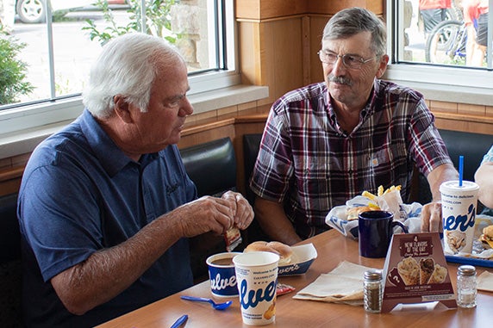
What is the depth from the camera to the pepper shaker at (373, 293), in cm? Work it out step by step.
Opposite edges: (372, 269), (372, 312)
Actual size across the line of sight ≈ 8.9 cm
Size in pixels = 312 - 269 = 43 px
Focal length ≈ 1120 px
Distance from the camera = focal length * actual size / size in pixels = 1120 * 8.9 / 43 = 231.8 cm
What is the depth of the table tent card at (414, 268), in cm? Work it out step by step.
Opposite edges: (418, 232), (417, 303)
Actual size across the line of sight ≈ 14.7 cm
Size in pixels = sqrt((418 - 417)^2 + (303 - 232)^2) = 71 px
Distance from the camera = focal length * actual size / size in pixels = 1120 * 14.7 / 71 = 231.9 cm
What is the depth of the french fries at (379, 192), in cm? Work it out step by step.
Opposite edges: (363, 196), (400, 185)
Actual size across the line of sight ≈ 9.9 cm
Size in pixels = sqrt((400 - 363)^2 + (196 - 185)^2) = 39 px
Distance from the camera = focal length * actual size / size in pixels = 1120 * 9.9 / 39 = 284.3 cm
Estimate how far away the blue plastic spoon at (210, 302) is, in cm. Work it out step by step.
Opposite edges: (180, 297), (231, 304)
Actual size across the line of sight ≈ 10.9 cm
Size in pixels = sqrt((231 - 180)^2 + (304 - 297)^2) = 51 px
Distance from the camera = focal length * actual size / size in pixels = 1120 * 10.9 / 51 = 239.4 cm
